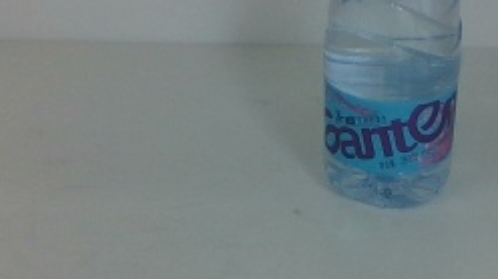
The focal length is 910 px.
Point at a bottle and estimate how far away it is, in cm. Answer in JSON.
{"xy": [390, 53], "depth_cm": 41.4}
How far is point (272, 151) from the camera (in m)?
0.514
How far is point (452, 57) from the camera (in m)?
0.429
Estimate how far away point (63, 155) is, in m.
0.507
